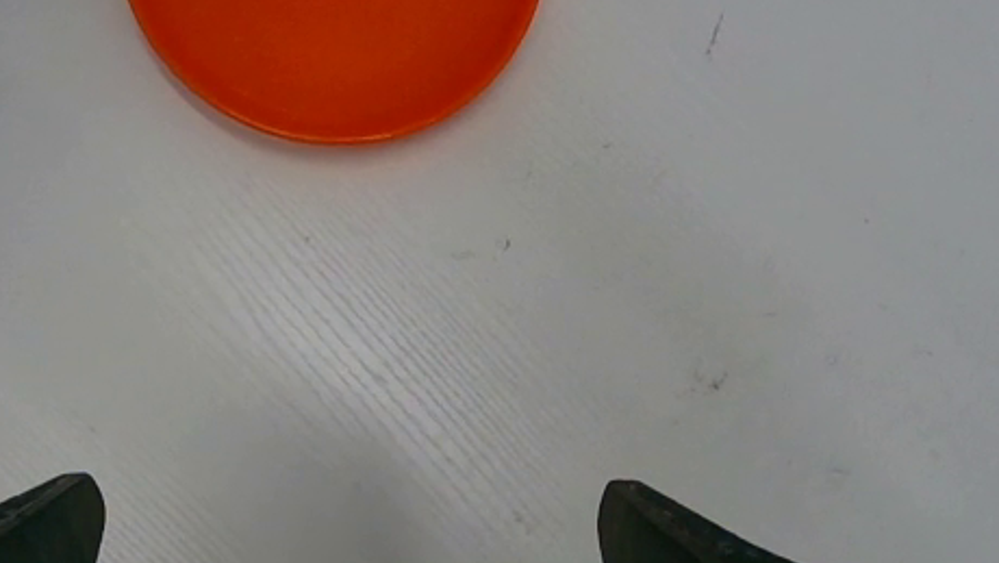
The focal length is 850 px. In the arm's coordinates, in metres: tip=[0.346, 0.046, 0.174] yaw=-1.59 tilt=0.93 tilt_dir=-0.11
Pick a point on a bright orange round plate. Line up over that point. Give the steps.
Bright orange round plate: pixel (335, 1)
Spot straight below the gripper: (315, 462)
Offset right in the picture ≈ 0.006 m
Offset up in the picture ≈ 0.167 m
Picture right, in the arm's axes = (cos(yaw), sin(yaw)) = (cos(-1.59), sin(-1.59)) = (-0.019, -1.000)
Picture up, in the arm's axes = (-sin(yaw), cos(yaw)) = (1.000, -0.019)
Move = offset right · picture right + offset up · picture up = 0.006 · (-0.019, -1.000) + 0.167 · (1.000, -0.019) = (0.167, -0.009) m
New position = tip + move = (0.346, 0.046) + (0.167, -0.009) = (0.513, 0.037) m
Length of the move = √(0.167² + (-0.009)²) = 0.167 m
Lined up to begin with (within 0.02 m)? 0.167 ≥ 0.02, so no
